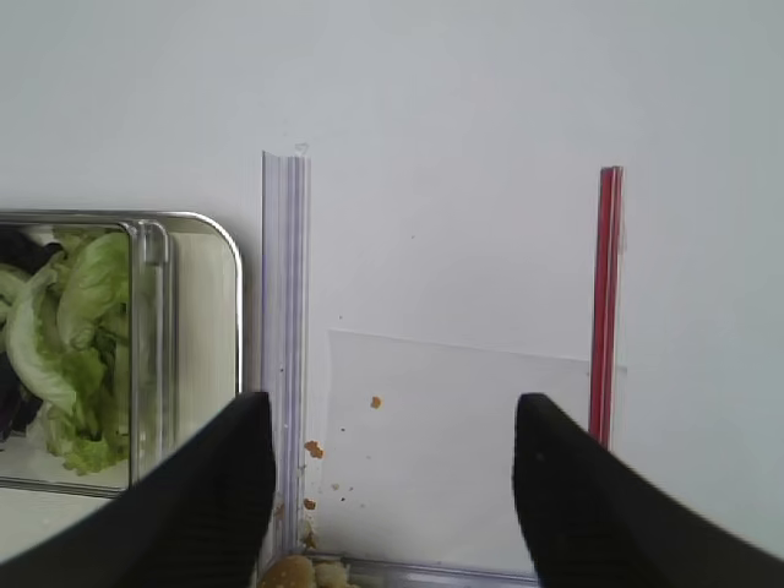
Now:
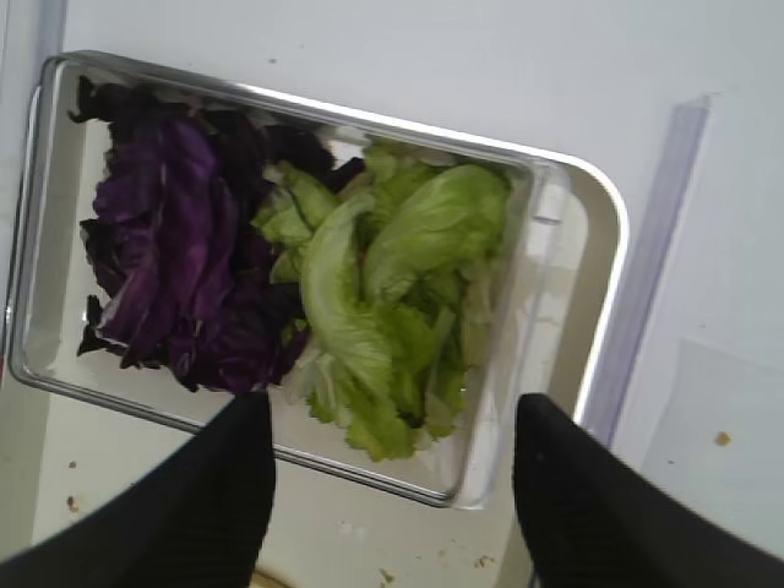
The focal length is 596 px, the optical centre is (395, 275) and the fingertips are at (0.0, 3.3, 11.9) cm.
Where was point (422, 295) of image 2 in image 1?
[104, 338]
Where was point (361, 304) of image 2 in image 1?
[55, 354]
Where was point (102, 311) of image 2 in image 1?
out of view
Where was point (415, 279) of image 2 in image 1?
[94, 327]
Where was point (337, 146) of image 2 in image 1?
[40, 237]
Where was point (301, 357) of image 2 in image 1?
[41, 407]
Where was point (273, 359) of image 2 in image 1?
[13, 412]
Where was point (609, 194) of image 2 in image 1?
[220, 231]
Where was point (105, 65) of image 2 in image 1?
out of view
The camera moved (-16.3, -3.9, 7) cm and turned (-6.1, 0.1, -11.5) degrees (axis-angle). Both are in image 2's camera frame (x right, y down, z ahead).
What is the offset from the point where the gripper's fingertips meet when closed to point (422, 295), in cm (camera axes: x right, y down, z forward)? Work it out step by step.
Same point in image 1: (104, 338)
Lens distortion: small
Without the rotation = (104, 338) rotated by (6.1, -0.1, 11.5) degrees = (102, 215)
Parallax in x = 102 - 422 = -320 px
Pixels from centre = 102 - 395 = -293 px
Depth = (focal length * move right - pixels from centre * move ahead) / parallax = (596 * (-16.3) - (-293) * 7) / (-320) = (-9714.8 - (-2051)) / (-320) = -7663.8 / (-320) = 23.9 cm
Right of the camera = (x - centre x) * depth / focal length = (422 - 395) * 23.9 / 596 = 1.1 cm
Down from the camera = (y - centre y) * depth / focal length = (295 - 275) * 23.9 / 596 = 0.8 cm
From the fingertips = (right, down, depth) - fingertips = (1.1, 0.8, 23.9) - (0.0, 3.3, 11.9) = (1.1, -2.5, 12.0) cm
Is that point where the fingertips would close? no
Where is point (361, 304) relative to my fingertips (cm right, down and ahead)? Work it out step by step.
Same point in image 1: (55, 354)
Lens distortion: small
Without the rotation = (55, 354) rotated by (6.1, -0.1, 11.5) degrees = (52, 221)
Parallax in x = 52 - 361 = -309 px
Pixels from centre = 52 - 395 = -343 px
Depth = (focal length * move right - pixels from centre * move ahead) / parallax = (596 * (-16.3) - (-343) * 7) / (-309) = (-9714.8 - (-2401)) / (-309) = -7313.8 / (-309) = 23.7 cm
Right of the camera = (x - centre x) * depth / focal length = (361 - 395) * 23.7 / 596 = -1.4 cm
Down from the camera = (y - centre y) * depth / focal length = (304 - 275) * 23.7 / 596 = 1.2 cm
From the fingertips = (right, down, depth) - fingertips = (-1.4, 1.2, 23.7) - (0.0, 3.3, 11.9) = (-1.4, -2.1, 11.8) cm
Is that point where the fingertips would close? no
